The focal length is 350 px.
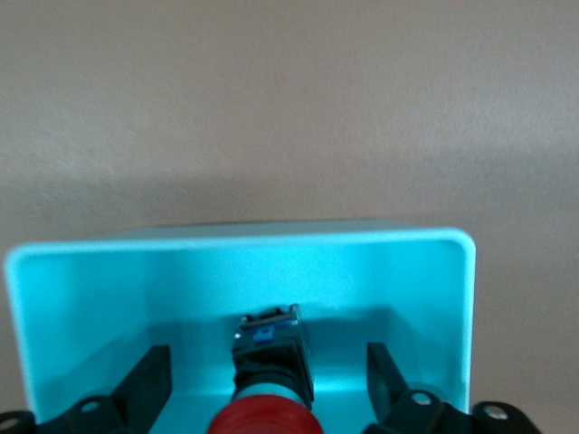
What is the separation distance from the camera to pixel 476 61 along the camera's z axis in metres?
0.164

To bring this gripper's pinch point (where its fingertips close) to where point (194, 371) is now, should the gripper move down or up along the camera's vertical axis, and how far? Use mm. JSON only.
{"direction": "down", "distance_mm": 19}

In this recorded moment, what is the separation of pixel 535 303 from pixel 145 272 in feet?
0.664

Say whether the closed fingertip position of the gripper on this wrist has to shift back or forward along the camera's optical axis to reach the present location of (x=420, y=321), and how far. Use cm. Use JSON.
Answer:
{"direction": "back", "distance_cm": 2.0}

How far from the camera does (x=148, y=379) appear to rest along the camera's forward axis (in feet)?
0.423

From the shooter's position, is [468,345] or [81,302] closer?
[468,345]

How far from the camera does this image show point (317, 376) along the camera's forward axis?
0.613ft

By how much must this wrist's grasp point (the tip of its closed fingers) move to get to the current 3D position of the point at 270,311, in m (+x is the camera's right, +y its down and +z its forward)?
(-0.001, -0.016, 0.015)

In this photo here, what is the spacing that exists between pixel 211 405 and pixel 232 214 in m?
0.102

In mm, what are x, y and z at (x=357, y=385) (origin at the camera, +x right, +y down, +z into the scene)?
(35, 89, 187)

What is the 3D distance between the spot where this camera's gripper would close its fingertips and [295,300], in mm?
29

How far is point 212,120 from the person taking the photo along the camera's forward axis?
16.9cm

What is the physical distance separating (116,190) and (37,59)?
7.1 cm

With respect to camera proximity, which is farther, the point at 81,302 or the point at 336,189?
the point at 336,189

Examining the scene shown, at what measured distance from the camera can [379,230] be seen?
0.131 metres

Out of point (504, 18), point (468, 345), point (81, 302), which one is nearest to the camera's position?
point (468, 345)

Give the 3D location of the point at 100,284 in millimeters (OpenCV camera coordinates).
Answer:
(-79, 26, 144)

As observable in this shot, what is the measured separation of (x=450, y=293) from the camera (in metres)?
0.118

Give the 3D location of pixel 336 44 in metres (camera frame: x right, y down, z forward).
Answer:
(0.021, -0.083, 0.164)

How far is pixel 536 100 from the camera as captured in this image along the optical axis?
16.7 centimetres

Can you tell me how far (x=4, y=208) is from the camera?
0.177m

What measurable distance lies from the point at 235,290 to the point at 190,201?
5.1 cm

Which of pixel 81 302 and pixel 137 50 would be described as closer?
pixel 81 302

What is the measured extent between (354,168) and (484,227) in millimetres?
73

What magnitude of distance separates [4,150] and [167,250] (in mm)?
94

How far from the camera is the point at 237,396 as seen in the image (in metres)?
0.122

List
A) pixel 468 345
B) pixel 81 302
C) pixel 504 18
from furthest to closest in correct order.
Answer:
pixel 504 18 > pixel 81 302 > pixel 468 345
